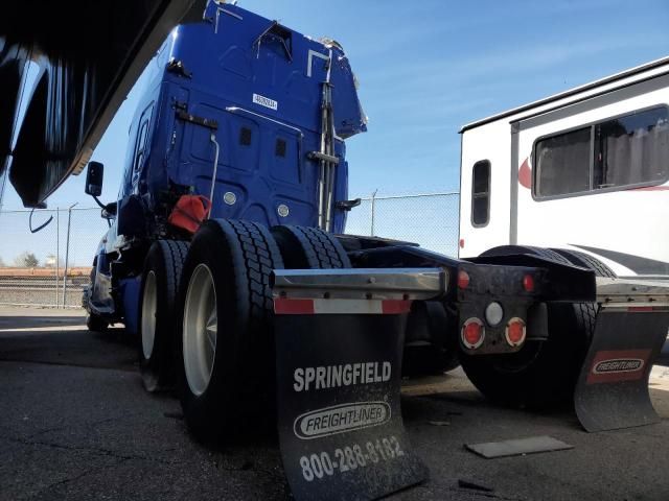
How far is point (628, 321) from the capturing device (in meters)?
2.83

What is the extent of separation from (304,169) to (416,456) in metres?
3.98

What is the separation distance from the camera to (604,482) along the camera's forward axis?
217 cm

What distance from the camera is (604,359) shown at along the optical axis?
286 cm

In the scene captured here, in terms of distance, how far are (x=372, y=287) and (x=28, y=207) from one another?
8.71 meters

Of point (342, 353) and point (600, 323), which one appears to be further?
point (600, 323)

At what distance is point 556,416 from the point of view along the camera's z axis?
10.8 ft

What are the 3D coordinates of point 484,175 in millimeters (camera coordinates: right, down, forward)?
(2015, -1004, 6977)

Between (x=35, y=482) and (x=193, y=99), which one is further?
(x=193, y=99)

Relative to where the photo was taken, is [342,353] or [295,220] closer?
[342,353]

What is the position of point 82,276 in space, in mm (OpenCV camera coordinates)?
(-7913, 803, 16281)

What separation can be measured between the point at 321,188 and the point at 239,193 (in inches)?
38.8

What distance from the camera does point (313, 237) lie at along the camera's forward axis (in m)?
2.72

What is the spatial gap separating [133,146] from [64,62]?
4.90 ft

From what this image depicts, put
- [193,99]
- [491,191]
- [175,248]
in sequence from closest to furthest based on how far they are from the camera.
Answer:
[175,248]
[193,99]
[491,191]

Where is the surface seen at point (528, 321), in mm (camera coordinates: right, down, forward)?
(982, 363, 2631)

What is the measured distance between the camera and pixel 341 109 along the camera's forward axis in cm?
615

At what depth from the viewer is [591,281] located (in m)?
2.49

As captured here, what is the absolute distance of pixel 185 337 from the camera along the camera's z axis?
2922 mm

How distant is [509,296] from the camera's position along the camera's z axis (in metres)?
2.50

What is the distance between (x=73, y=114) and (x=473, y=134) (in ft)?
16.1

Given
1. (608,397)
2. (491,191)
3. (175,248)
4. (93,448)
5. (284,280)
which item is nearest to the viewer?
(284,280)

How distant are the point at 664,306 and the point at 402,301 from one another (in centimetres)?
168
